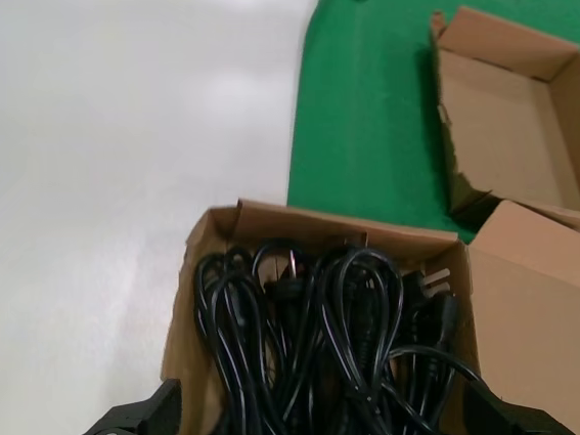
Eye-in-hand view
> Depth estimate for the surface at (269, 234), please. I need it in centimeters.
31.3 cm
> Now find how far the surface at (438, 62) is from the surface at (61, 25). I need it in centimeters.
37.7 cm
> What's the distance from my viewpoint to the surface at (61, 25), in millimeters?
380 mm
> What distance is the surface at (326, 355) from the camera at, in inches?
10.9 in
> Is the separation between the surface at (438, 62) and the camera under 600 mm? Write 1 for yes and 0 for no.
1
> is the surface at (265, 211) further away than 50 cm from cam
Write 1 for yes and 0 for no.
0
